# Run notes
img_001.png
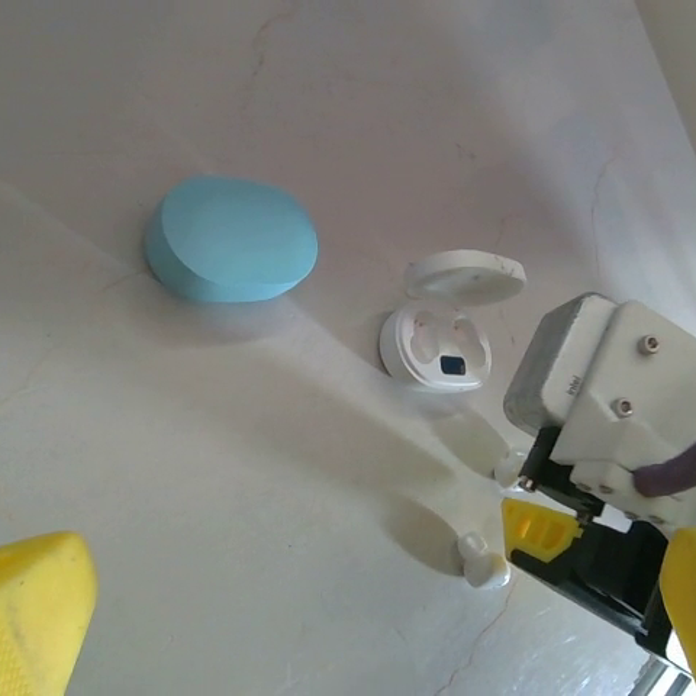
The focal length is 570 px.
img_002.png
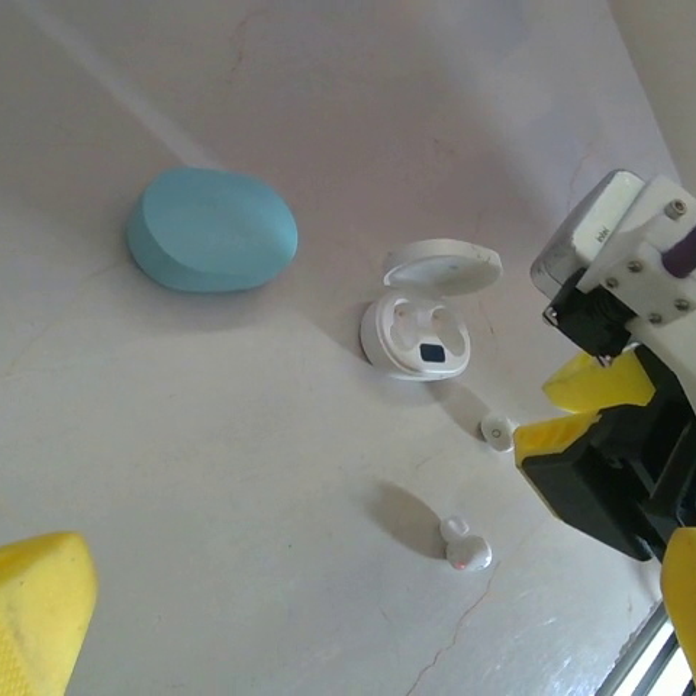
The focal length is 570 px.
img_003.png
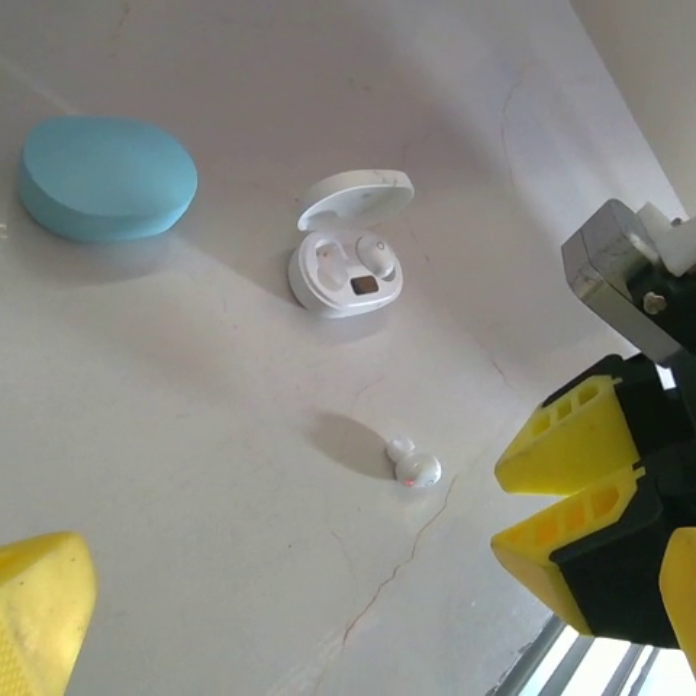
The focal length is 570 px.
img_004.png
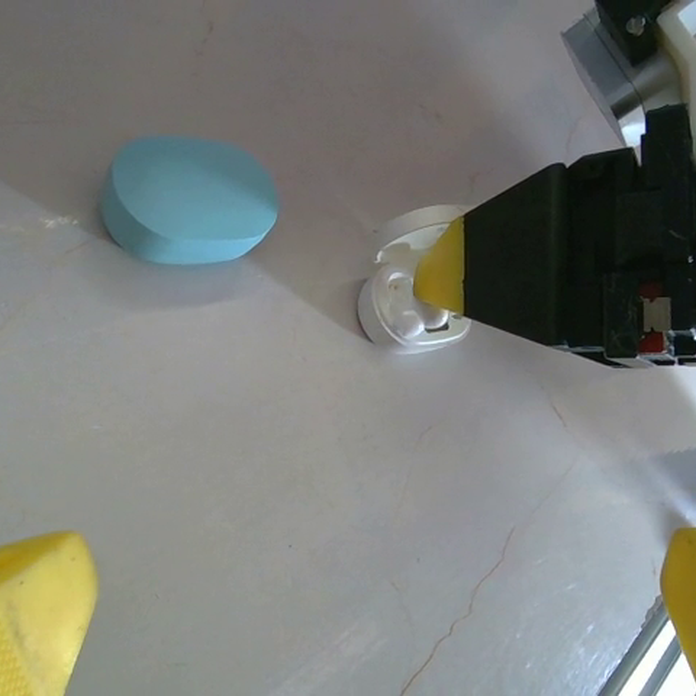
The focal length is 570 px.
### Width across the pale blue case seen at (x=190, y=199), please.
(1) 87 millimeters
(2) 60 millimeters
2

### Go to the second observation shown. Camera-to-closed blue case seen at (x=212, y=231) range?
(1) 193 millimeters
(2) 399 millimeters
1

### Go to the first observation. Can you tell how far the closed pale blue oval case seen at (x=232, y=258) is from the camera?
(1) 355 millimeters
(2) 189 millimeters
2

